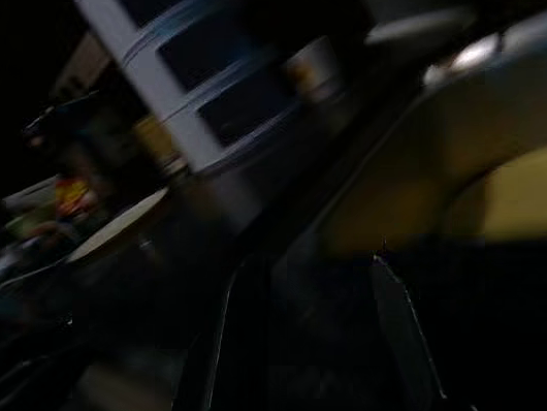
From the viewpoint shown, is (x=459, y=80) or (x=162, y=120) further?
(x=162, y=120)

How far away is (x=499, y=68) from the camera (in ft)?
1.466

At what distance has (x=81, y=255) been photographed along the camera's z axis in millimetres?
665

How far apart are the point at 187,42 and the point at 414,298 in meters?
0.597

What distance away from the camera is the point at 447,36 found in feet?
1.534

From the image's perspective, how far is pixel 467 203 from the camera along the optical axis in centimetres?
45.3

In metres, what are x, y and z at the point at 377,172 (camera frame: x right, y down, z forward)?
(0.100, -0.031, 0.398)

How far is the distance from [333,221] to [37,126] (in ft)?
2.560

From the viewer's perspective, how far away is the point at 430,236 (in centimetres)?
42.8

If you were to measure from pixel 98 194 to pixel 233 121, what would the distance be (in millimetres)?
469

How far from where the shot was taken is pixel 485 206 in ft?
1.435

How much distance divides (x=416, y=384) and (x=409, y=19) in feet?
1.607

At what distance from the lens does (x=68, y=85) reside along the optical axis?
1222 mm

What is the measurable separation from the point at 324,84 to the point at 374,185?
0.303m

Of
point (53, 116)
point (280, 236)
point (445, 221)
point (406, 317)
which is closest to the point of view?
point (406, 317)

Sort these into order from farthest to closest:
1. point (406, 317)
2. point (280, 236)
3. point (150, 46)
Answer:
1. point (150, 46)
2. point (280, 236)
3. point (406, 317)

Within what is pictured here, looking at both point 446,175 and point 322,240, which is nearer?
point 322,240

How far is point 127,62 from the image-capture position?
0.646 metres

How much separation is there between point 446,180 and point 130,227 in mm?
438

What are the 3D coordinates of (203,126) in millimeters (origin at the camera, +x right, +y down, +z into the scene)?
(-104, -118, 633)

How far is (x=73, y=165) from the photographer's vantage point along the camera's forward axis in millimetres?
941

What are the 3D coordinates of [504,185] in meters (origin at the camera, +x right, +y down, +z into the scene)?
(0.253, -0.022, 0.449)

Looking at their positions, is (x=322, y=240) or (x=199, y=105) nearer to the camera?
(x=322, y=240)
